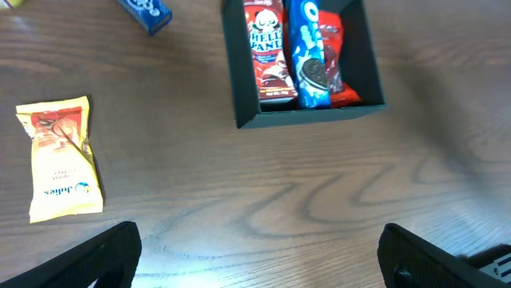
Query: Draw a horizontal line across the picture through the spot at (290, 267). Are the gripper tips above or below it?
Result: Above
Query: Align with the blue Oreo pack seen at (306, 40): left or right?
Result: Right
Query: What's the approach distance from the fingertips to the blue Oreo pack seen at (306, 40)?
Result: ~29.5 cm
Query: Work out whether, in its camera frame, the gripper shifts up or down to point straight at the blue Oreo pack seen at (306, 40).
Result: Up
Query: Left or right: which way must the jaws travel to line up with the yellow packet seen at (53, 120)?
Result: Left
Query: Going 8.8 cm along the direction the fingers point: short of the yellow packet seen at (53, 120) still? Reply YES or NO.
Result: YES
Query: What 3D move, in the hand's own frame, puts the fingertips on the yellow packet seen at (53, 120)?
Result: Left by 21.5 cm; down by 2.4 cm; forward by 18.3 cm
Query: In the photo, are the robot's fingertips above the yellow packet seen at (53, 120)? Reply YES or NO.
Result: NO
